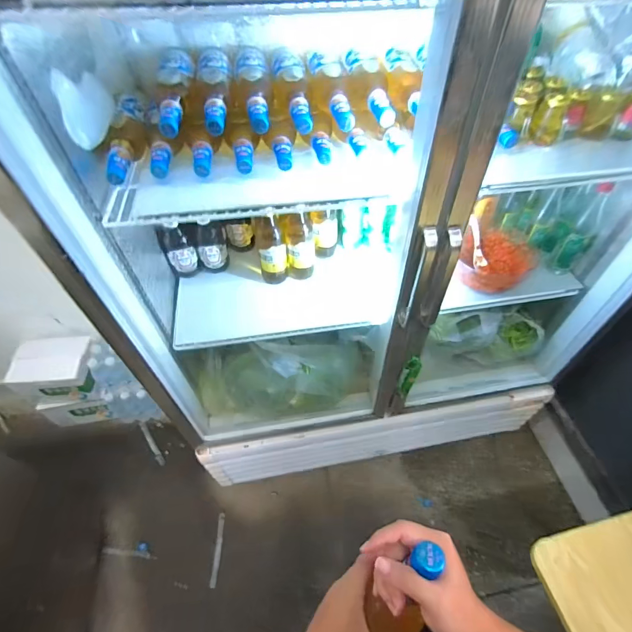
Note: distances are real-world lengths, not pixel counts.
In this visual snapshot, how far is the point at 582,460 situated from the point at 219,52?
5.228 ft

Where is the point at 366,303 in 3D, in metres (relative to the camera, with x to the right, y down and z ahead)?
(0.135, -0.029, 0.961)

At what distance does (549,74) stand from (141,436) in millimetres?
1710

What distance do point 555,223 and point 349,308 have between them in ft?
1.83

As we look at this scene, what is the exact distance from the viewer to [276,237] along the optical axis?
0.90 metres

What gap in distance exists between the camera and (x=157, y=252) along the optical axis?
36.25 inches

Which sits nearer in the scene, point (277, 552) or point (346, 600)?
point (346, 600)

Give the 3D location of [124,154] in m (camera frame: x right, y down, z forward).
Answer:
(-0.337, -0.282, 0.688)

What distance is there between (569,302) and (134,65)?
1179 millimetres

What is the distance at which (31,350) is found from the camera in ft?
4.70

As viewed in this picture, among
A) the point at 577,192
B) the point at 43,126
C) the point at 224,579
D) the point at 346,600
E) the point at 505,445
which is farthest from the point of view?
the point at 505,445

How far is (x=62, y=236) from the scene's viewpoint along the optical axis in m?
0.53

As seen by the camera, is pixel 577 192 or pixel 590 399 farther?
pixel 590 399

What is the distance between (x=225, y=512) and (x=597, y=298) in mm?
1356

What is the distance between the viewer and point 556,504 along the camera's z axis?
1.30 m

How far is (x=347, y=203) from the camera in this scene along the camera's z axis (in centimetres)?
97.5

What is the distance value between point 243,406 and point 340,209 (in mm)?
638

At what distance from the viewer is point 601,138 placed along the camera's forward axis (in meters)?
0.75

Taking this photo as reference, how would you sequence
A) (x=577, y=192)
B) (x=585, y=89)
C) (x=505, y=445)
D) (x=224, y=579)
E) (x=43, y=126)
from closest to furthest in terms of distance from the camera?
1. (x=43, y=126)
2. (x=585, y=89)
3. (x=577, y=192)
4. (x=224, y=579)
5. (x=505, y=445)

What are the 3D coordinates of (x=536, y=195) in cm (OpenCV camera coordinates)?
(58.3, -31.4, 95.6)

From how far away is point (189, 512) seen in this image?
4.326 ft

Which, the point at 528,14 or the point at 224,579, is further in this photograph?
the point at 224,579

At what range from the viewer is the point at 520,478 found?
4.393 ft
